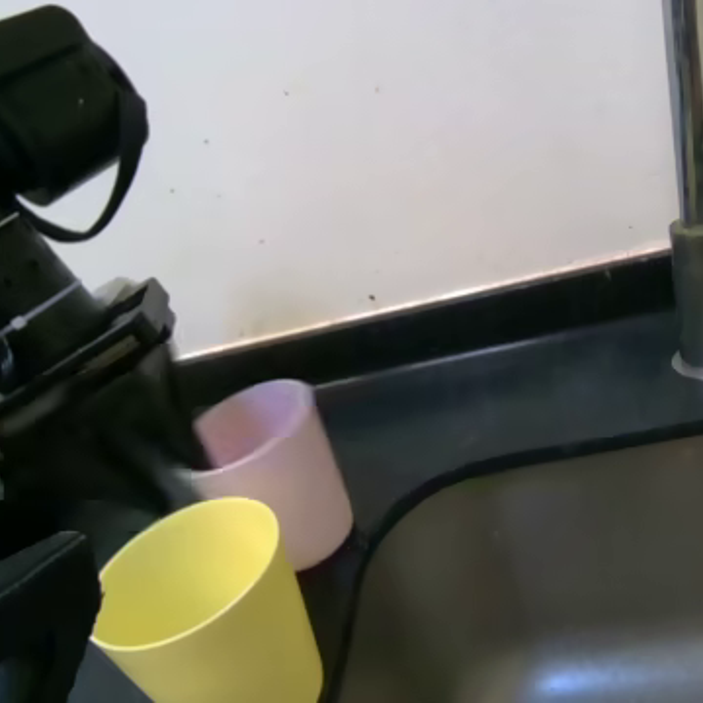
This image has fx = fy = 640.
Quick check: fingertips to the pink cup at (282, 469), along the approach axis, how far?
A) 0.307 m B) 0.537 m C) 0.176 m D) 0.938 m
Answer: C) 0.176 m
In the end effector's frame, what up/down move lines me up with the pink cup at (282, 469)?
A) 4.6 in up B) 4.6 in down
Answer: B) 4.6 in down
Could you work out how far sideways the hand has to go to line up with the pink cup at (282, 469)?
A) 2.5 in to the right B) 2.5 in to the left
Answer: B) 2.5 in to the left
